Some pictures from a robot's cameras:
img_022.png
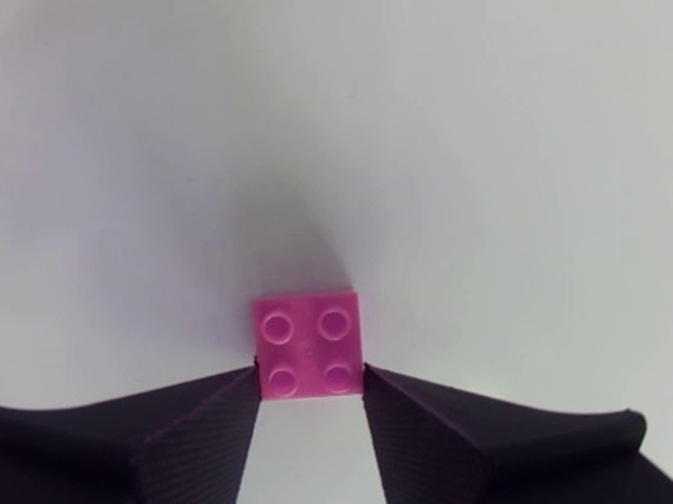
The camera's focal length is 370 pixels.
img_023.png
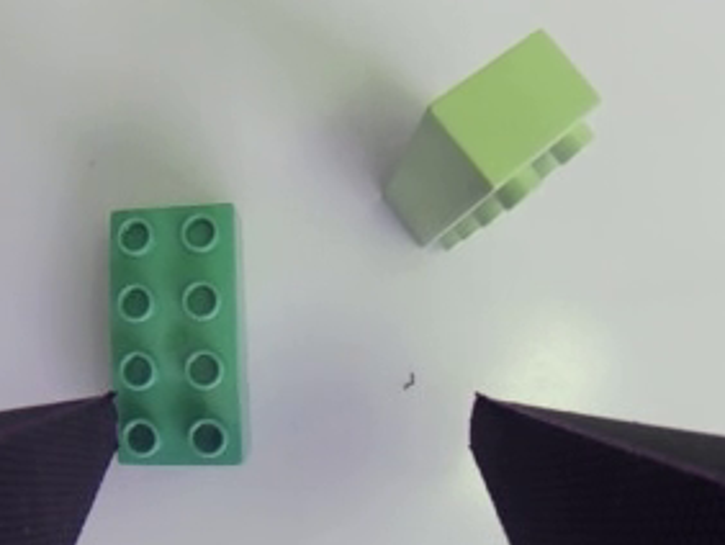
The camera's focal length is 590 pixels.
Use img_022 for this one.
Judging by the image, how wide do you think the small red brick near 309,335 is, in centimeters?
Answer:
~3.3 centimeters
